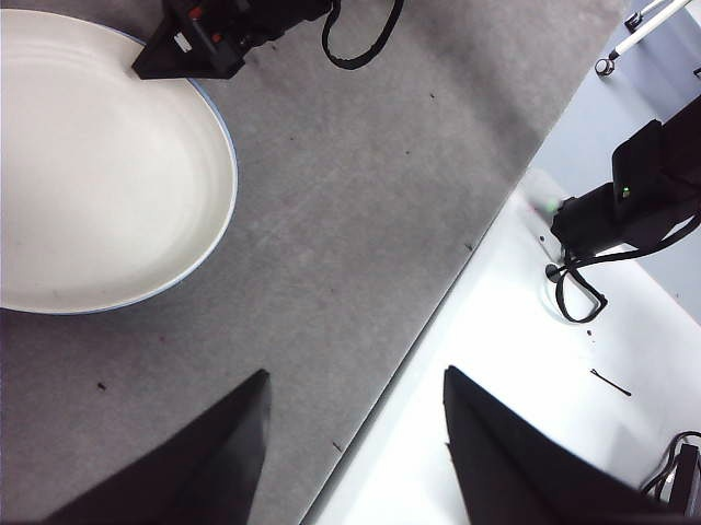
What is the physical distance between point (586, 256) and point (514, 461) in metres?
0.462

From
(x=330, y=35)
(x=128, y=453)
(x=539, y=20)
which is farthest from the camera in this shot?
(x=539, y=20)

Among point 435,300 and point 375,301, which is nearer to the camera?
point 375,301

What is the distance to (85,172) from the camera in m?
0.324

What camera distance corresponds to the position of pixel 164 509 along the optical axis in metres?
0.069

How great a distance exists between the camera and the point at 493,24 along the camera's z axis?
0.589 meters

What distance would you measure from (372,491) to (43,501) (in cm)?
20.2

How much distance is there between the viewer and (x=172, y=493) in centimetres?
7.2

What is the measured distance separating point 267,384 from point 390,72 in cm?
43.1

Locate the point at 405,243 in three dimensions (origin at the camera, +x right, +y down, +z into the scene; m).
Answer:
(0.041, -0.017, 0.433)

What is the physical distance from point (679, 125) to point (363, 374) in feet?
1.046

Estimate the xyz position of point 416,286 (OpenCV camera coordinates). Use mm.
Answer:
(50, 20, 425)

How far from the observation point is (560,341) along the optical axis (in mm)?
480

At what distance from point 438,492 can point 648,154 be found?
1.047ft

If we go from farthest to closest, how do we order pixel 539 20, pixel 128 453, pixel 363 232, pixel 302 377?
pixel 539 20, pixel 363 232, pixel 302 377, pixel 128 453

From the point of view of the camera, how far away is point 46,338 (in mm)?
292

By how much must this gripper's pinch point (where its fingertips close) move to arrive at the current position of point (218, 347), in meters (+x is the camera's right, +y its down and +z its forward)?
(-0.096, 0.027, 0.213)

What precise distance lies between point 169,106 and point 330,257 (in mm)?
162

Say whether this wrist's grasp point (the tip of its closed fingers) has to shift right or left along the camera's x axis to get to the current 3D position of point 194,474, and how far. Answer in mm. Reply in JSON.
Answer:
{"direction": "left", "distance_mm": 27}

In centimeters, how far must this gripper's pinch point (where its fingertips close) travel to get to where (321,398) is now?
24.5

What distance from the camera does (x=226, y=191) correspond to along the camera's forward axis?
34.0cm

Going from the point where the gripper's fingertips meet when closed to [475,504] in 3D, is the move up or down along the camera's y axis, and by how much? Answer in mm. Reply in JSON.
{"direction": "down", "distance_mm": 18}

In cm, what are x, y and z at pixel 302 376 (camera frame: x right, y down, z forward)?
(-4.0, 8.2, 35.6)

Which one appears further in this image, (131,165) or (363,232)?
(363,232)

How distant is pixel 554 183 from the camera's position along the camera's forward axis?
551 mm

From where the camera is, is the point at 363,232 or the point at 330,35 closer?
the point at 363,232

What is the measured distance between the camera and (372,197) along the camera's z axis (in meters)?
0.433
